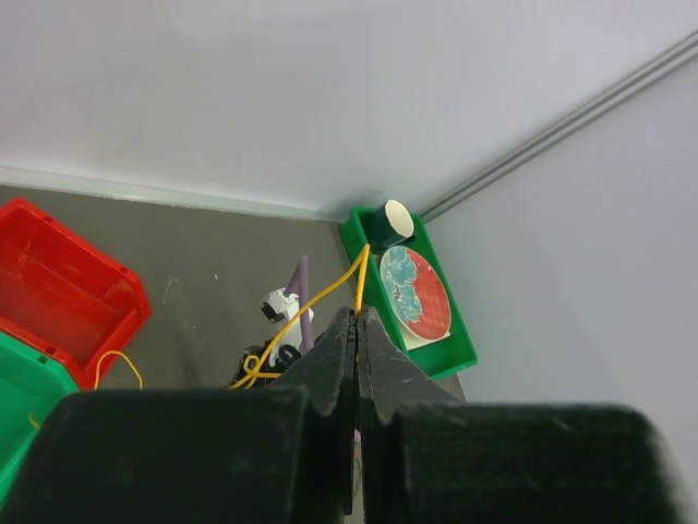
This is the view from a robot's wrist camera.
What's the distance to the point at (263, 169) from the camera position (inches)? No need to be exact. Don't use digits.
Twenty-seven inches.

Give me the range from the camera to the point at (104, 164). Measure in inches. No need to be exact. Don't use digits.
Twenty-two inches.

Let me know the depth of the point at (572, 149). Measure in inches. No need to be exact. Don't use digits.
Thirty-four inches.

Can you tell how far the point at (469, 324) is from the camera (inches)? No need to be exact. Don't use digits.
Forty inches.

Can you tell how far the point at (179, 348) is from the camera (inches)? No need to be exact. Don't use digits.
Twenty-two inches.

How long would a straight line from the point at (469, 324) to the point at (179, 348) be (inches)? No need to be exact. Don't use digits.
Twenty-seven inches.

